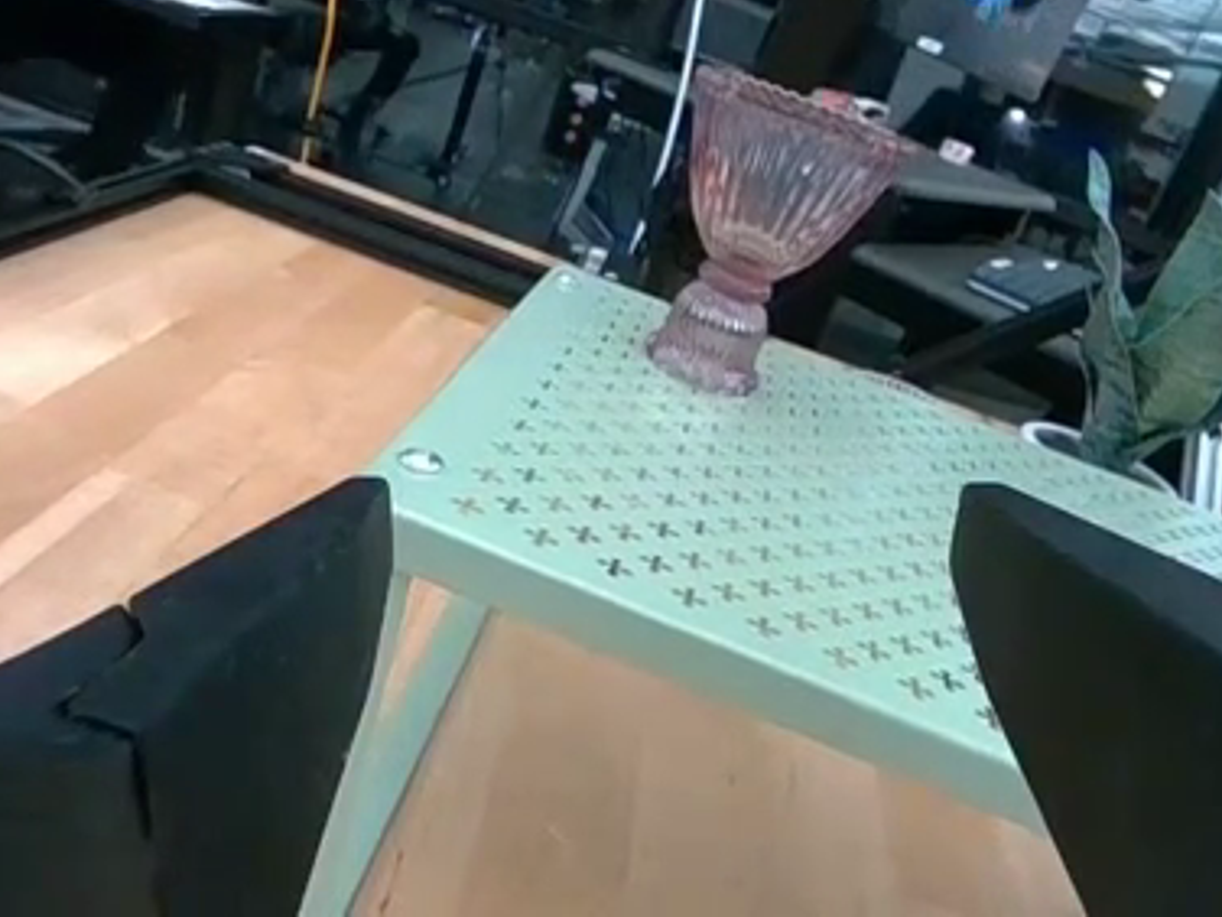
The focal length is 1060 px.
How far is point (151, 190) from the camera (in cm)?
71.8
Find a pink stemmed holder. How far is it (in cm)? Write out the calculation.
Location: (797, 164)
Edges: (714, 393), (807, 98)
Apparent size = sqrt((807 - 714)^2 + (393 - 98)^2) = 309 px
True size: about 9.2 cm
Distance from the camera = focal length * true size / apparent size = 1060 * 9.2 / 309 = 31.6 cm
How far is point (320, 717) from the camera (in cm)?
8.6
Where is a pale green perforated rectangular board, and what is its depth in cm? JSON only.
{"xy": [710, 528], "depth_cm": 24.0}
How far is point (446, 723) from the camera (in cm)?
35.7
